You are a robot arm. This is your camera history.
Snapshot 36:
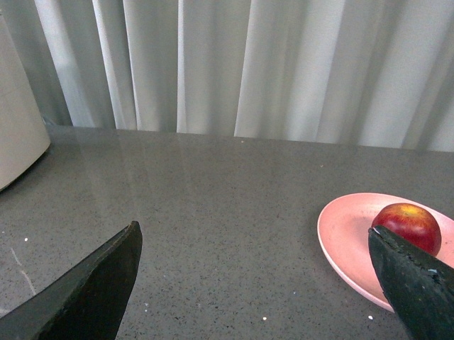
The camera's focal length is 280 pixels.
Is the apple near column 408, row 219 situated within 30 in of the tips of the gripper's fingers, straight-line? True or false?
true
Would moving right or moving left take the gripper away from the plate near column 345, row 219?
left
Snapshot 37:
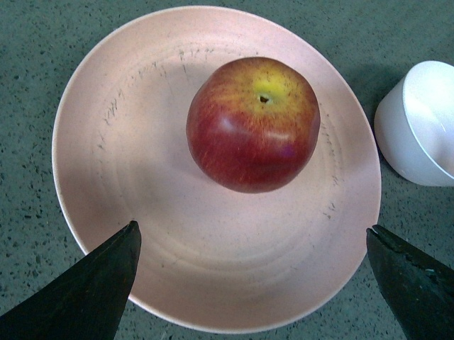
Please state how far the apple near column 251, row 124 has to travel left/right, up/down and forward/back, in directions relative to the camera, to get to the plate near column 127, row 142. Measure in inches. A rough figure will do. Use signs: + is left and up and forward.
(+3, +0, +2)
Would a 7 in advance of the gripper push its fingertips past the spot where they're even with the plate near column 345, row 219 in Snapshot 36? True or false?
false
